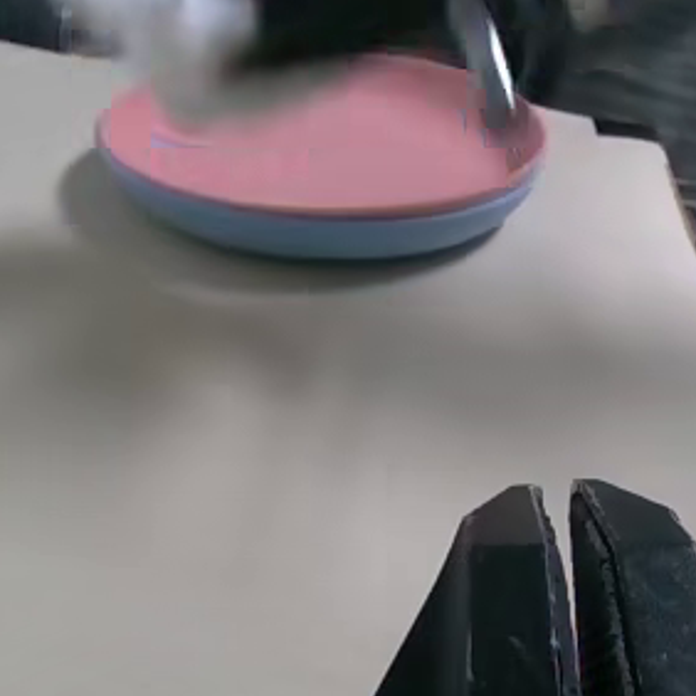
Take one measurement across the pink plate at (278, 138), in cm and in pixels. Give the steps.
Actual size ≈ 19.5 cm
Edge pixels: (99, 138), (544, 138)
Size in the image = 544 - 99 = 445 px
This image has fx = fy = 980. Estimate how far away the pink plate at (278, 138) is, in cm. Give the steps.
Depth = focal length · actual size / size in the image = 980 · 19.5 / 445 = 42.9 cm
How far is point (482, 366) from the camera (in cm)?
33.4
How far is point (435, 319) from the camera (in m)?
0.355
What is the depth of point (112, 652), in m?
0.217
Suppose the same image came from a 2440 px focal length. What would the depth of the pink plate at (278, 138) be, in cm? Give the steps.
Depth = focal length · actual size / size in the image = 2440 · 19.5 / 445 = 106.9 cm
